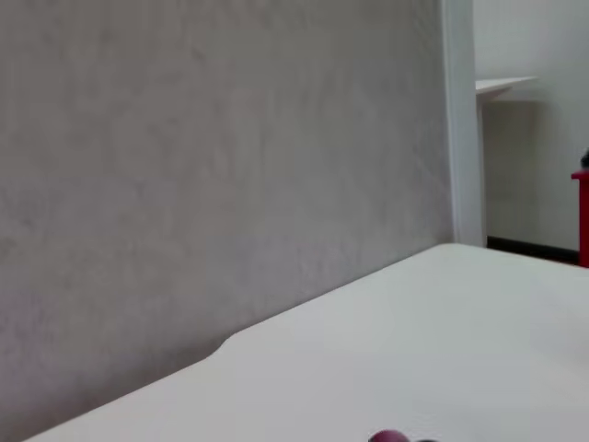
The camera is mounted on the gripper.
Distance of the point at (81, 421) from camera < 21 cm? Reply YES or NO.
NO.
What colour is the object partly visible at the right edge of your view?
It is mostly red, with something dark on top.
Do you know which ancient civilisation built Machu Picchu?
Machu Picchu was built by the Inca.
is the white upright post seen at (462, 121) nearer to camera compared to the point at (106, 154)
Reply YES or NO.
NO.
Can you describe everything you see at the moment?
I see a mostly bare pale surface running alongside a large greyish panel or wall, with a light upright edge at its far end. Beyond that are a shelf-like ledge and part of a brightly coloured object at the side. At the bottom of my view, the top of a rounded, dark pinkish thing is just showing, next to a bit of something dark.
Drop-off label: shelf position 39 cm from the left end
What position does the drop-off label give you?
39 cm from the left end
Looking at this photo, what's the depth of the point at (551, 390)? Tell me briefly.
Its depth is about 46.9 cm.
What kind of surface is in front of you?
It is a smooth, plain white surface that looks like a tabletop.
